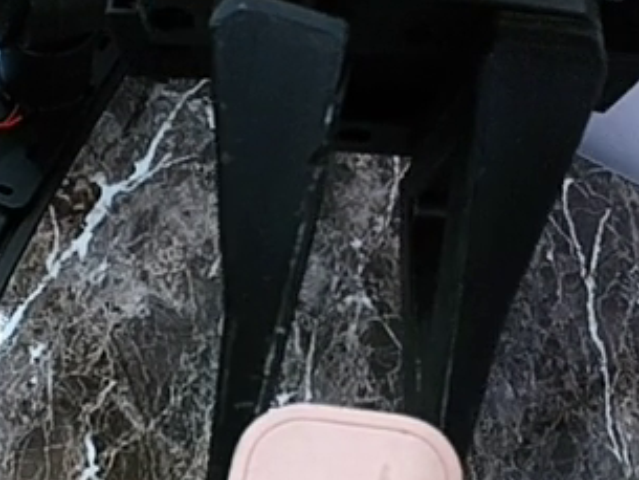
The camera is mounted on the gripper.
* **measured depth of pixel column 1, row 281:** 38.5 centimetres.
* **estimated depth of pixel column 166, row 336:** 40.3 centimetres.
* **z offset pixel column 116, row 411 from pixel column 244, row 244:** 27.3 centimetres.
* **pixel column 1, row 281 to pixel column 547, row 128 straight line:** 35.9 centimetres.
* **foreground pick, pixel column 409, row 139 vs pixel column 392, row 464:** Pixel column 392, row 464.
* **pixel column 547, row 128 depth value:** 10.2 centimetres.
